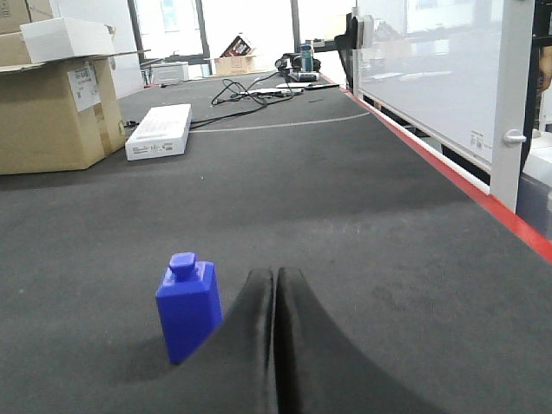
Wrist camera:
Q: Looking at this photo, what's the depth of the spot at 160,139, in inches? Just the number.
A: 41.6
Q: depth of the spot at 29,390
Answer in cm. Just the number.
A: 36.5
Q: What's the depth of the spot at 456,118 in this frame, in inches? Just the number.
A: 31.4
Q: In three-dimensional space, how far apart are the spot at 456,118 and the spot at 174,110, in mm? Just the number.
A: 930
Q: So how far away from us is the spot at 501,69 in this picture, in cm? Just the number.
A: 59.4
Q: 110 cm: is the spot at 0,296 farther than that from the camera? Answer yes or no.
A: No.
